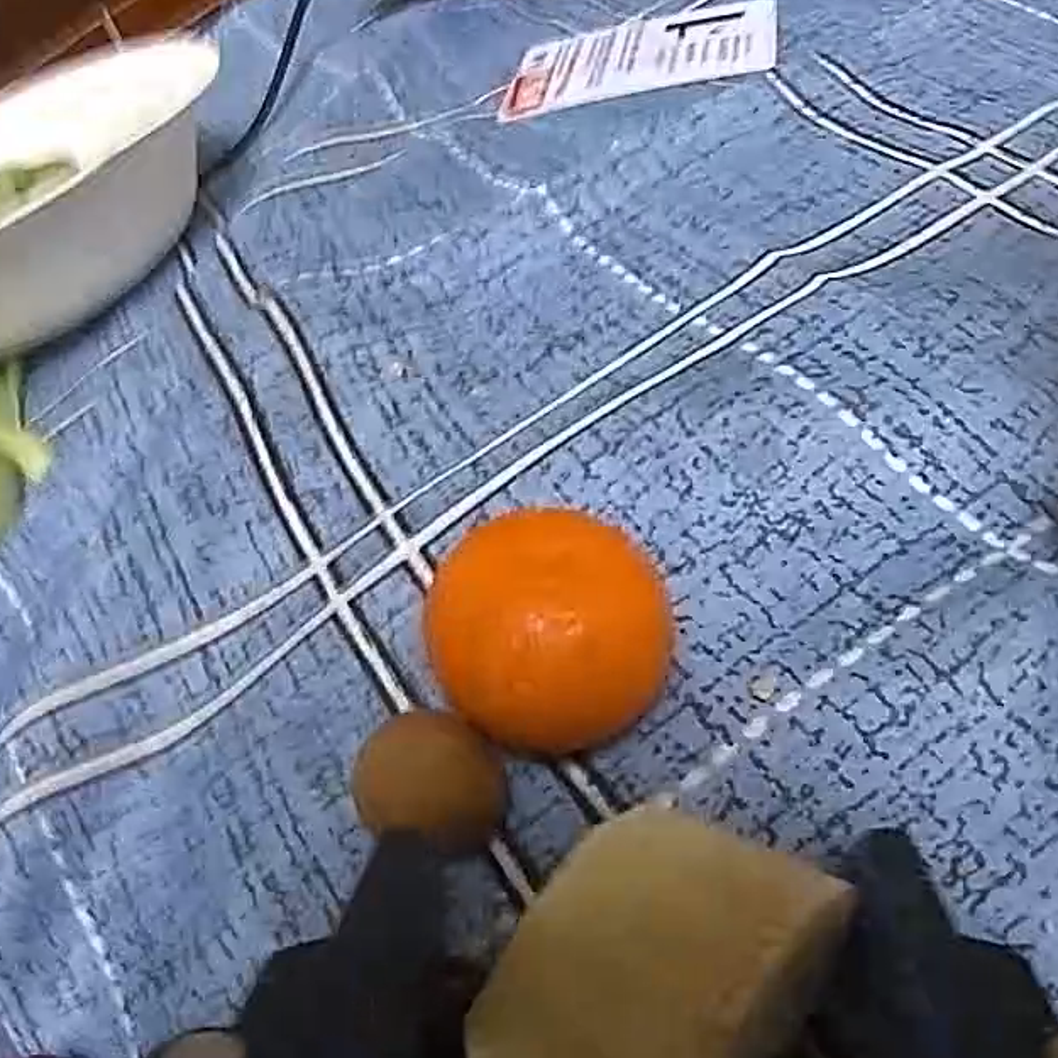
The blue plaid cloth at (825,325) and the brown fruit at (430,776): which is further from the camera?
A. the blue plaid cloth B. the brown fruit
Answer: A.
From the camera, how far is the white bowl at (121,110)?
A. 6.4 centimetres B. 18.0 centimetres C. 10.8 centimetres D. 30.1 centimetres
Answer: D.
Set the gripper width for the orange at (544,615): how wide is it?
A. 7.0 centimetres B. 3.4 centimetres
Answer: B.
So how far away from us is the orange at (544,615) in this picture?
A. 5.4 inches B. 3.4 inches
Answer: A.
